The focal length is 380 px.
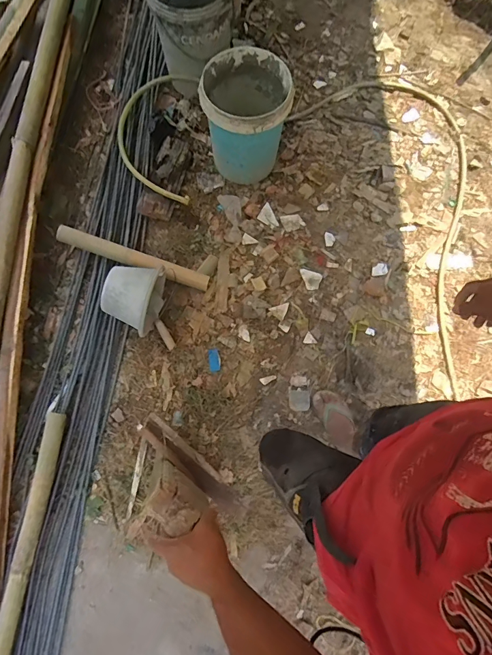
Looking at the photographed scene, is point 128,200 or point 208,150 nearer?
point 128,200

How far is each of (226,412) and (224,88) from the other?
1.257 meters

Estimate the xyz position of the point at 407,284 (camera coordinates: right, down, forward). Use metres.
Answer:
(0.657, -0.176, 1.553)

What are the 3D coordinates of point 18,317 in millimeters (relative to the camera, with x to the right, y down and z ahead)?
(-806, -35, 1352)

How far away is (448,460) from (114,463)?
122.8 cm

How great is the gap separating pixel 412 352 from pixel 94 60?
6.485ft

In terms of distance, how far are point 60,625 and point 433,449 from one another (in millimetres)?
1450

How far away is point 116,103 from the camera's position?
1649 mm

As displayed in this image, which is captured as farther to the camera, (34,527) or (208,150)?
(208,150)

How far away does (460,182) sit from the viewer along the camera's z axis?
166.0 cm

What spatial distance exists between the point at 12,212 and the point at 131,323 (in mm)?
594

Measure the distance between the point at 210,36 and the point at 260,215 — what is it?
0.724 metres

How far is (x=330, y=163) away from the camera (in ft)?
5.535

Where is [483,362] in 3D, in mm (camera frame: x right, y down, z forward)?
(917, 136, 1476)

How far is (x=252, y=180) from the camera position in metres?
1.685

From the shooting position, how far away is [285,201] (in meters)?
1.647

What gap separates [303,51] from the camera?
1913 mm

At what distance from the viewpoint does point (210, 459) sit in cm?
134.6

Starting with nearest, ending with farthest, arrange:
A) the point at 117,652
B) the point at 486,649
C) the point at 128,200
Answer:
the point at 486,649
the point at 117,652
the point at 128,200

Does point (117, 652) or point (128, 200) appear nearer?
point (117, 652)

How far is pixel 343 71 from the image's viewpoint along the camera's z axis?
1.846m

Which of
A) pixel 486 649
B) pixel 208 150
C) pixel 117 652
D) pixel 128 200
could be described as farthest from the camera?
pixel 208 150

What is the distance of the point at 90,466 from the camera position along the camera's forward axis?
4.388 ft
